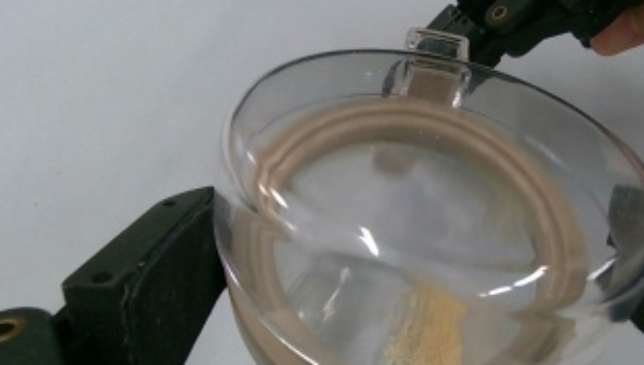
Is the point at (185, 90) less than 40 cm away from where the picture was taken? Yes
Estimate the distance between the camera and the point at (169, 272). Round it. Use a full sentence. The image puts the point at (169, 272) at a depth of 8 cm.
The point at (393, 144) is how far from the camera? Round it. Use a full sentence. Measured from the camera, the point at (393, 144) is 10 cm away.
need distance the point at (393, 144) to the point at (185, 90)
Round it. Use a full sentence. A string stretched from the point at (393, 144) to the point at (185, 90) would measure 17 cm.
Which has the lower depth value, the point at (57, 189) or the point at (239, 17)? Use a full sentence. Depth-wise, of the point at (57, 189) and the point at (239, 17), the nearer is the point at (57, 189).
